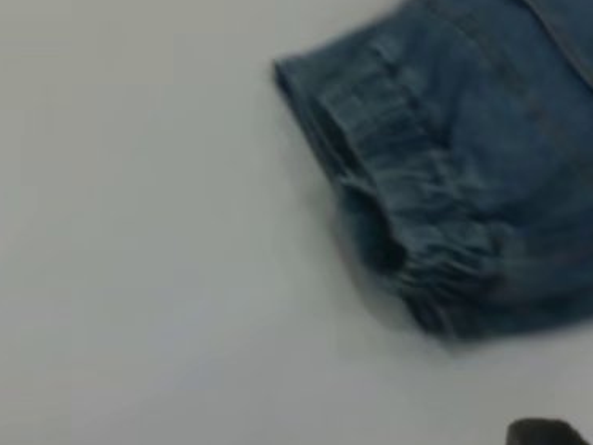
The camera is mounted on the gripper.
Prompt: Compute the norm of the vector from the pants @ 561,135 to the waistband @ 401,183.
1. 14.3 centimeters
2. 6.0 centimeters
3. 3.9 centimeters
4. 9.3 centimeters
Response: 4

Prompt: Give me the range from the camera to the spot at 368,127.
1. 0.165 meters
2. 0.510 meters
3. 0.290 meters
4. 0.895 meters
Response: 2

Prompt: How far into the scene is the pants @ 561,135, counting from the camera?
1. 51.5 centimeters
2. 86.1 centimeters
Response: 1

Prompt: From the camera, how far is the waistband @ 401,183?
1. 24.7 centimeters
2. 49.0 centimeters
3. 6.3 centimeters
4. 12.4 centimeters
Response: 2

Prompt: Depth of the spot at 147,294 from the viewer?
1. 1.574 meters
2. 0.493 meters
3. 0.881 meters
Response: 2

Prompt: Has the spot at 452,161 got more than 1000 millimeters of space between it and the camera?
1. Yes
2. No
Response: 2

